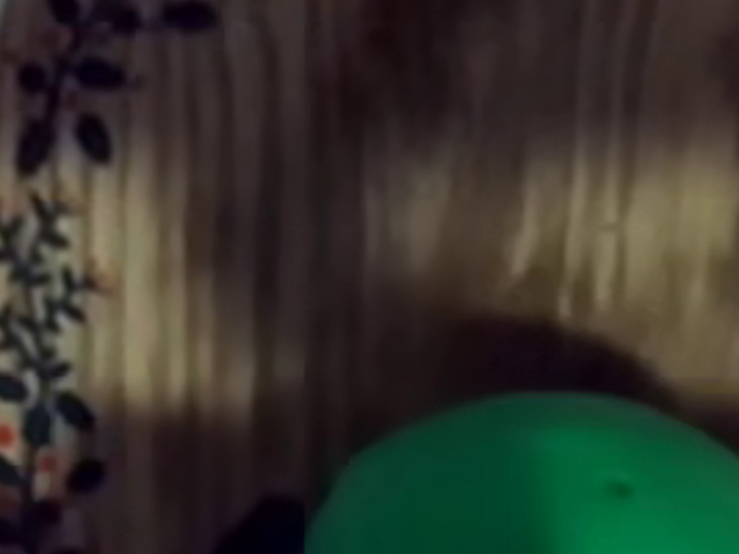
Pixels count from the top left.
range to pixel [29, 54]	6.5 inches.
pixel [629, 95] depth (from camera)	6.0 inches.
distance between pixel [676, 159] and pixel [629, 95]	0.5 inches.
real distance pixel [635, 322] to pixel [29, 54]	4.1 inches.
